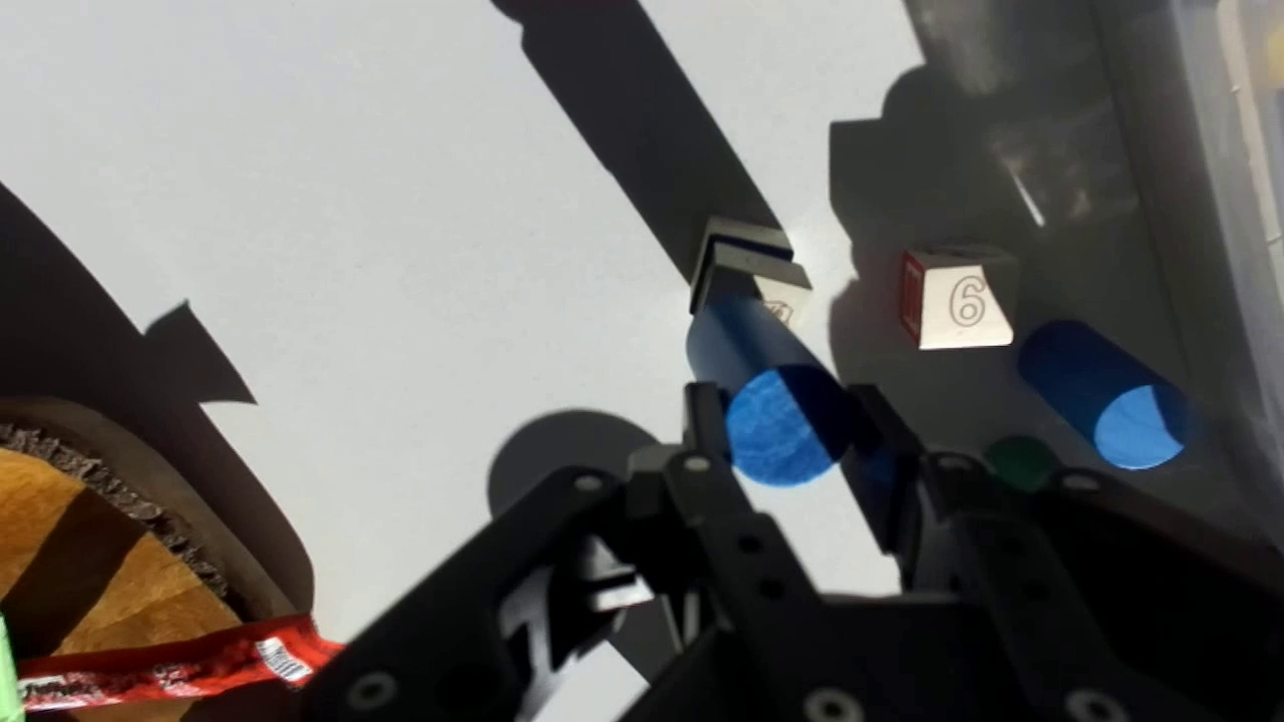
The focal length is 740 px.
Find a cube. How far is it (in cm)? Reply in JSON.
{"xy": [960, 274], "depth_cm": 24.1}
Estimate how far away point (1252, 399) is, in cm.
22.4
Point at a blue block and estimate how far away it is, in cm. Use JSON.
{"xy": [1126, 409], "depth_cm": 22.2}
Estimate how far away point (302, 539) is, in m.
0.341
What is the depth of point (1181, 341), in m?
0.272
